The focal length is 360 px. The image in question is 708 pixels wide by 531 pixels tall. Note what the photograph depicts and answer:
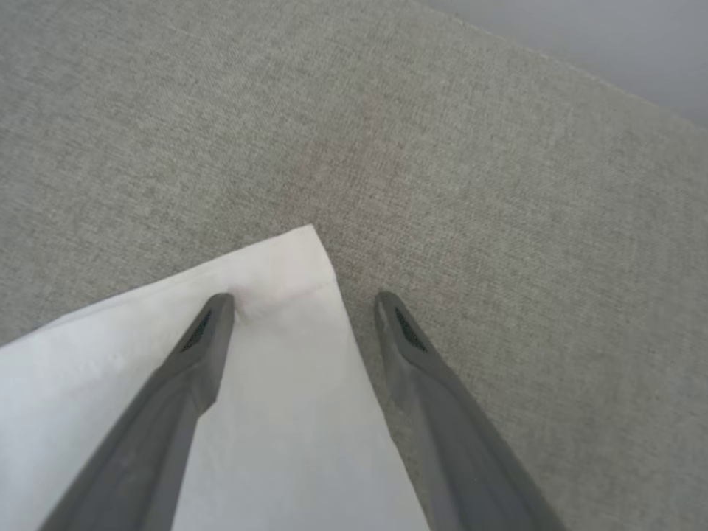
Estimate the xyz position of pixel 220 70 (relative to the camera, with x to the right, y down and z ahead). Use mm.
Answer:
(-47, -68, 120)

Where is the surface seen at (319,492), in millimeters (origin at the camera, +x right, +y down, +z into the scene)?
(-10, 64, 100)

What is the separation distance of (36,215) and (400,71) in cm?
12.9

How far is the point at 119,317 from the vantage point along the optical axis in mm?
98

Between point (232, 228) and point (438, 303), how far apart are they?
0.229 feet

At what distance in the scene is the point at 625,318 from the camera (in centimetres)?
12.8

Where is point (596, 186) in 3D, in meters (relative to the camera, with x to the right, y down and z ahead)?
(0.086, -0.028, 0.136)

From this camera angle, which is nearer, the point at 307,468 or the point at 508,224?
the point at 307,468

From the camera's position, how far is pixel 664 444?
118 millimetres

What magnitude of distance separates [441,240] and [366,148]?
4.0 cm

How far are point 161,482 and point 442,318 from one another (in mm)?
88

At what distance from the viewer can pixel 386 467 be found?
104 mm

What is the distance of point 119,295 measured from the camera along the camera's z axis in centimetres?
10.0

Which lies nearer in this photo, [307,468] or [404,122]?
[307,468]

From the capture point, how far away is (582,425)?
0.383ft

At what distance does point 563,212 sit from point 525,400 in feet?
0.21

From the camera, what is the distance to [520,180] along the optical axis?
0.13 metres

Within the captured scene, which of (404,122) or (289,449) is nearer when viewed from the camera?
(289,449)

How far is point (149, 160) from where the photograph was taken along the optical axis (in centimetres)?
11.1

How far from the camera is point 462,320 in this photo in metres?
0.12
